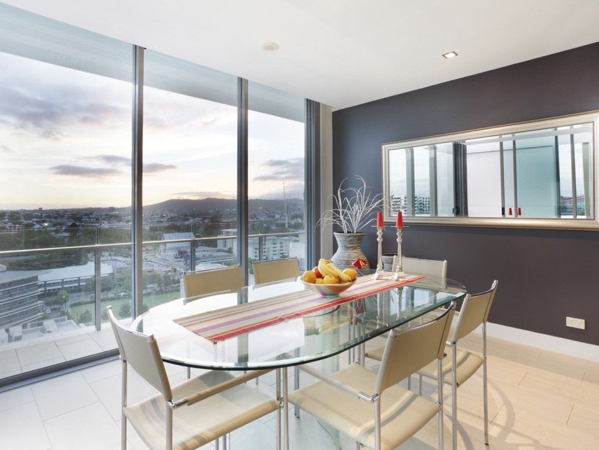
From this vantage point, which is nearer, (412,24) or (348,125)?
(412,24)

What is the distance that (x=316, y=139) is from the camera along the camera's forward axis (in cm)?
481

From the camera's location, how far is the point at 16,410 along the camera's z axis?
2.25 metres

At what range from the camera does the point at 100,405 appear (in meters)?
2.32

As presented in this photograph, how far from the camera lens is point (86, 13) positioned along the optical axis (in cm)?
244

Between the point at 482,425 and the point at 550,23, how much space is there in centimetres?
291

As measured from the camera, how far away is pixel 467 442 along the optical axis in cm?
198

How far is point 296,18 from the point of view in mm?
2547

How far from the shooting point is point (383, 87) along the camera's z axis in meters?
4.07

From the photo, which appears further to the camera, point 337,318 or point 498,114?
point 498,114

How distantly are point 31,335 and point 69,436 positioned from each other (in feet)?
3.80

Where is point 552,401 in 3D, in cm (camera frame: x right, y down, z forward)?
(172, 121, 240)

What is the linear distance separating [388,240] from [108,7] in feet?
12.1

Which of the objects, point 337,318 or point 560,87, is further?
point 560,87

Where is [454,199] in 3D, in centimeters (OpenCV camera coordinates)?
(171, -28, 383)

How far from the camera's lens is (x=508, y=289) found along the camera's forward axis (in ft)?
11.5

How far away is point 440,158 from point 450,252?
3.50 feet

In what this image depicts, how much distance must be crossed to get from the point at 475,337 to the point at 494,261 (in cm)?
81

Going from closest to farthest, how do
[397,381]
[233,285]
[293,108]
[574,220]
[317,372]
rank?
[397,381]
[317,372]
[233,285]
[574,220]
[293,108]

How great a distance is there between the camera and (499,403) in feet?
7.82

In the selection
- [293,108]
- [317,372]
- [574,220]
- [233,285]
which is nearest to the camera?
[317,372]

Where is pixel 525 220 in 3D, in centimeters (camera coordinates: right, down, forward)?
(217, -4, 335)

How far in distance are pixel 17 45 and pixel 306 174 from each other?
3.19 meters
